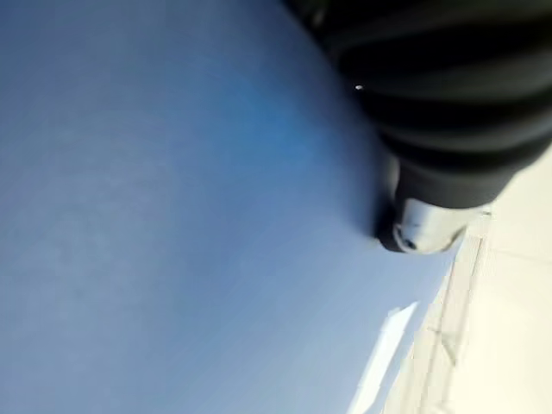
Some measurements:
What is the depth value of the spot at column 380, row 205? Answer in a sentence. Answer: The estimated depth of the spot at column 380, row 205 from the camera is 109 millimeters.
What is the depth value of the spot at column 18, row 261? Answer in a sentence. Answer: The estimated depth of the spot at column 18, row 261 from the camera is 39 millimeters.
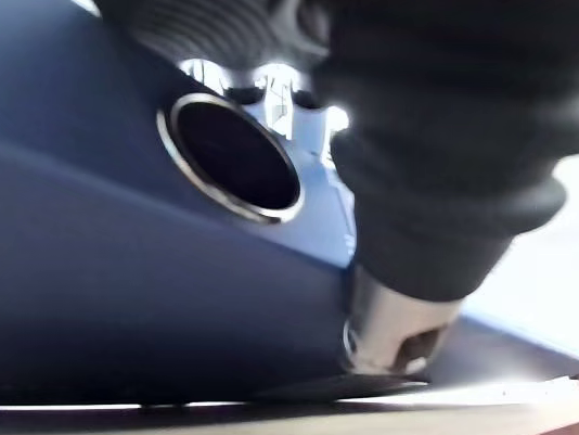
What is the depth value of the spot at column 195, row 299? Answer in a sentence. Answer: The estimated depth of the spot at column 195, row 299 from the camera is 60 millimeters.
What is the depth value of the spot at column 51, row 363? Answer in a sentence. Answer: The estimated depth of the spot at column 51, row 363 from the camera is 64 millimeters.
